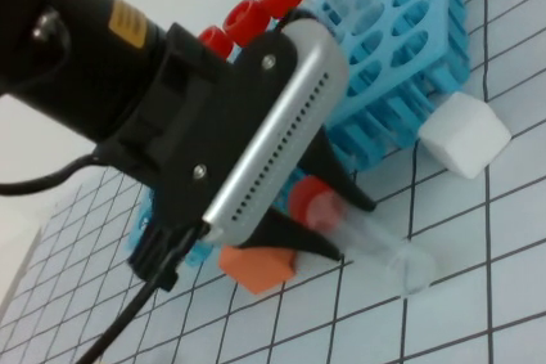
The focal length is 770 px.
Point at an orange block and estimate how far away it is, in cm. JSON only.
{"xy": [258, 265], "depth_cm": 45.5}
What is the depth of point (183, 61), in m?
0.280
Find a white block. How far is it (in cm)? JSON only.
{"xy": [465, 136], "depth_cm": 39.2}
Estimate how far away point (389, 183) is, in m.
0.450
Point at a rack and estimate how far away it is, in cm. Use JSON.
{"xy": [411, 30], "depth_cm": 43.7}
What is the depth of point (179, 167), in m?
0.278
